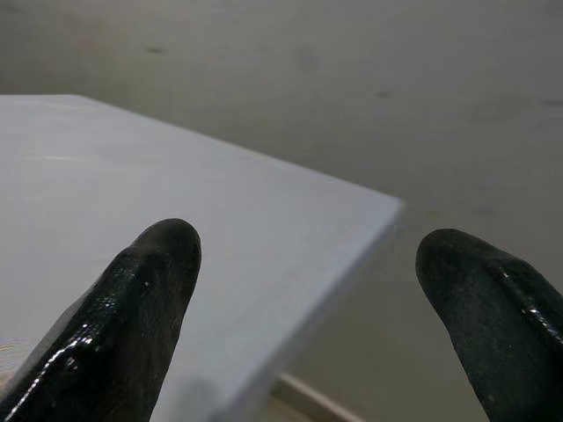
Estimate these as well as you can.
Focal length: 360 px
estimated depth of the spot at pixel 258,234 (centimetres): 35
the spot at pixel 247,338 distance from viewpoint (centimetres): 23
the spot at pixel 262,96 distance from viewpoint (centimetres): 80
the spot at pixel 163,335 camera depth (centimetres): 8
measured depth of the spot at pixel 520,371 (centimetres): 6
